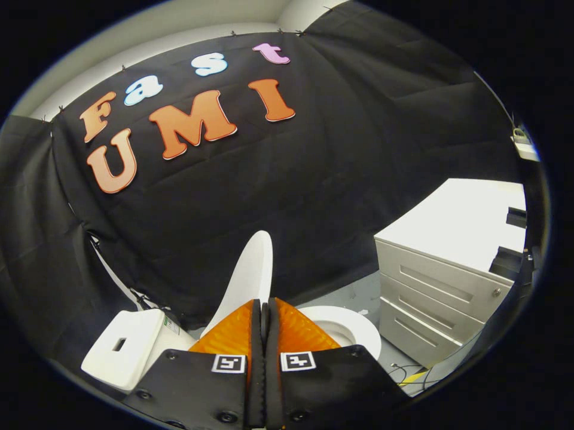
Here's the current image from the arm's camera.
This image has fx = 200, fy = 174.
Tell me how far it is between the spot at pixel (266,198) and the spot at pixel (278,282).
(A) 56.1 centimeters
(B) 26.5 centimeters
(A) 56.1 centimeters

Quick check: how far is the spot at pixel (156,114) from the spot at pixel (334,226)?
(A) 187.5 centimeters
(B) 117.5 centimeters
(B) 117.5 centimeters

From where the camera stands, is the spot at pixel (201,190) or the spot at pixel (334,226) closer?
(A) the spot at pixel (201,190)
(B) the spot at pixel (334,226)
(A) the spot at pixel (201,190)

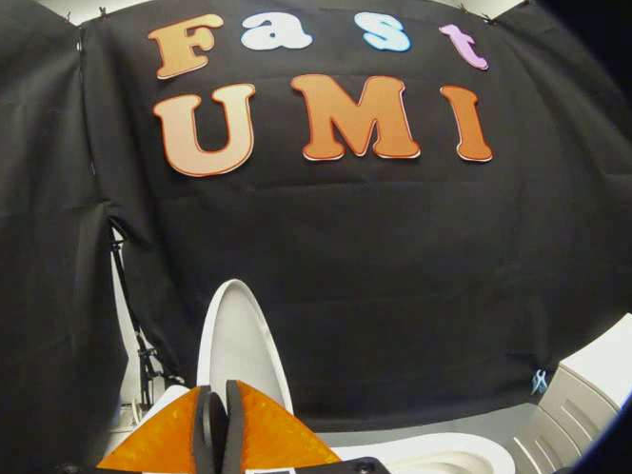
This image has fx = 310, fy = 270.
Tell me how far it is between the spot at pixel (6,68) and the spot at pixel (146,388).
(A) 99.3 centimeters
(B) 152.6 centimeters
(B) 152.6 centimeters

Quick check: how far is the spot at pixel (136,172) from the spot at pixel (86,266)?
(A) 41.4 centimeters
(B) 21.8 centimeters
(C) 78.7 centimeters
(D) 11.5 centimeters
(A) 41.4 centimeters

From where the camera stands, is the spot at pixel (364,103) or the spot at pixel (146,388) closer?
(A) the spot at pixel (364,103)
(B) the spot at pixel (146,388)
(A) the spot at pixel (364,103)

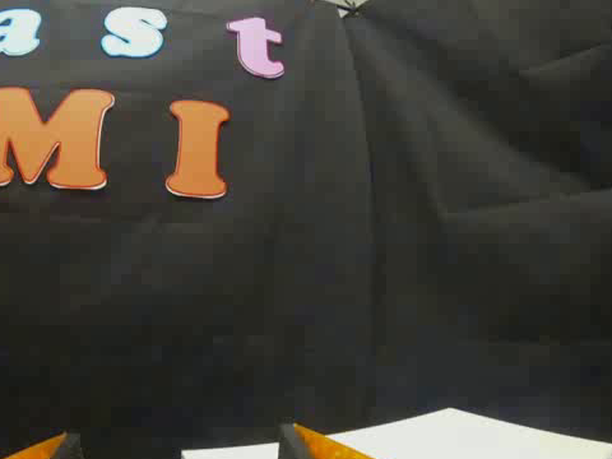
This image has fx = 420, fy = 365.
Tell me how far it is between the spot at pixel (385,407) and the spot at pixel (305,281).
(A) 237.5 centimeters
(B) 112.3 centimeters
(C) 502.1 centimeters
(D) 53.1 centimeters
(D) 53.1 centimeters

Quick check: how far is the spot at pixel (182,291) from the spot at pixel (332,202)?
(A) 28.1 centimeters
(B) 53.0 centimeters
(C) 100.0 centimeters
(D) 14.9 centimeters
(B) 53.0 centimeters

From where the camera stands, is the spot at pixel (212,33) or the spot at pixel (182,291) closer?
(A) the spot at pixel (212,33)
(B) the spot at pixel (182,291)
(B) the spot at pixel (182,291)

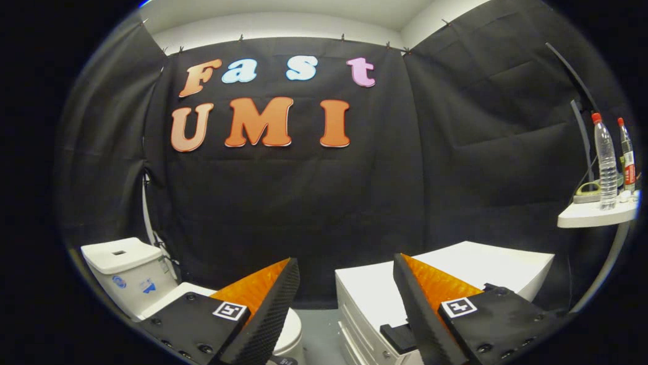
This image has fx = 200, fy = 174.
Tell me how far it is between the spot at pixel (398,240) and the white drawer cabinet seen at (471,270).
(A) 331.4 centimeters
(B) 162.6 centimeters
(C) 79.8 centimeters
(C) 79.8 centimeters

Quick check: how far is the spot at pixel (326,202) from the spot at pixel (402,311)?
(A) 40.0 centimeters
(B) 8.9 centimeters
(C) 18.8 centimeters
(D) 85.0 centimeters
(D) 85.0 centimeters

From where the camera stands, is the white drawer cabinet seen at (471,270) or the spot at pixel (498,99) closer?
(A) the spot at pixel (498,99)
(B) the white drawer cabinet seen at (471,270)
(B) the white drawer cabinet seen at (471,270)

